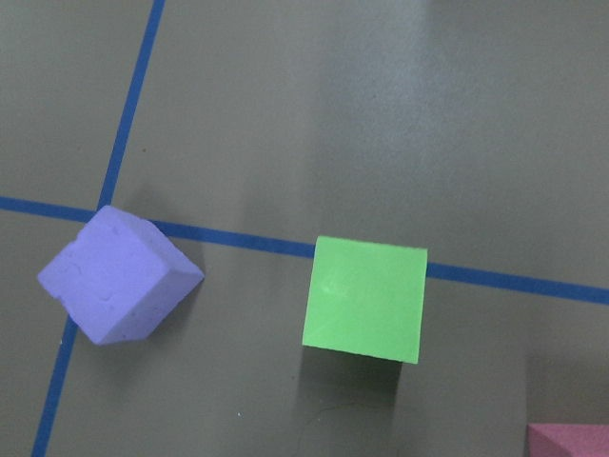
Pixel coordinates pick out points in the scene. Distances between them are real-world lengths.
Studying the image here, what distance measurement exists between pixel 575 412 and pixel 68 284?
31.1 centimetres

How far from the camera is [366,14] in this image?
0.33m

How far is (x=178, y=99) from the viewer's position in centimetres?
33.4

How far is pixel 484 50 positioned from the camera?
31.1cm

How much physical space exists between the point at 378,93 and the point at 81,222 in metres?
0.24

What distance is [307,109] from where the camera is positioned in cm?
32.0

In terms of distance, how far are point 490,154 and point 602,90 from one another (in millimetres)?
88

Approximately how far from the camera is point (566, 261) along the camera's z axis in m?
0.28

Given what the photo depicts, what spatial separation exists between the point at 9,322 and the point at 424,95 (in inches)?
13.41

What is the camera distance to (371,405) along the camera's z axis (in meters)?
0.28

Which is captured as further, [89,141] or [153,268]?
[89,141]

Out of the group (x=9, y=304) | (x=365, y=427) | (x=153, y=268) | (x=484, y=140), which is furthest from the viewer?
(x=9, y=304)

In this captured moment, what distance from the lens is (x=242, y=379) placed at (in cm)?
29.0

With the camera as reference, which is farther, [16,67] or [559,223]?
[16,67]

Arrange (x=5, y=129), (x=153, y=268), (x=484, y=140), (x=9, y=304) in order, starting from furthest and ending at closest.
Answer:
(x=5, y=129), (x=9, y=304), (x=484, y=140), (x=153, y=268)

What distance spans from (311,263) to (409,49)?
0.558 ft

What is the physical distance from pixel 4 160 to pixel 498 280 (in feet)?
1.23

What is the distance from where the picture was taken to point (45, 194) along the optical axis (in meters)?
0.33

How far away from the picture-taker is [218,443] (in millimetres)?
284

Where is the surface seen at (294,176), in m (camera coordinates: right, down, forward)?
(-0.007, -0.036, 0.312)

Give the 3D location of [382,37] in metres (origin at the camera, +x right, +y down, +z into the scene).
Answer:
(0.057, -0.139, 0.323)

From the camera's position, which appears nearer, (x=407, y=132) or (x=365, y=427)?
(x=365, y=427)

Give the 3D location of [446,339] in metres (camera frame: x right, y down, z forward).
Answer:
(0.090, 0.072, 0.279)
